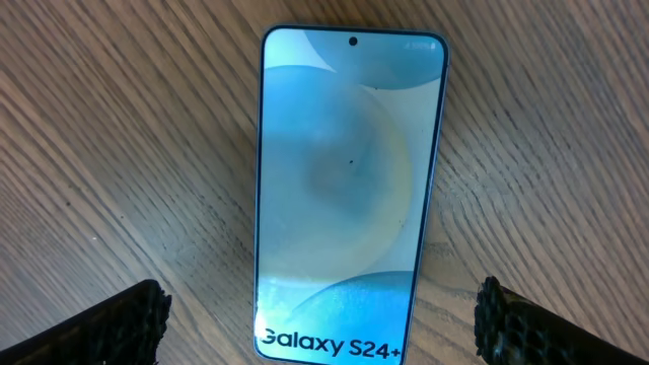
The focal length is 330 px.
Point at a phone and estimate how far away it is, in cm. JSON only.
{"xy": [345, 183], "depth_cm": 14.3}
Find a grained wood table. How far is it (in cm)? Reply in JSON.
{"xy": [122, 152], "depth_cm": 15.8}
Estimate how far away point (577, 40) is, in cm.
13.3
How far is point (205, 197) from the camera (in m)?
0.159
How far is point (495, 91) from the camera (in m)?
0.139
